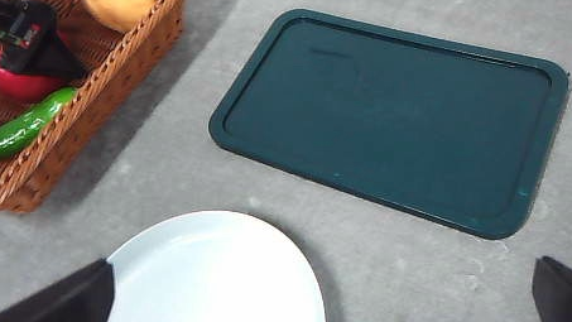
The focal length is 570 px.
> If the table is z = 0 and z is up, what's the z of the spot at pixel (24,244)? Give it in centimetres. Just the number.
0.0
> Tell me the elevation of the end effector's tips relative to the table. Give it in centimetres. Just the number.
26.6
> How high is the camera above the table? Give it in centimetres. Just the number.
38.3
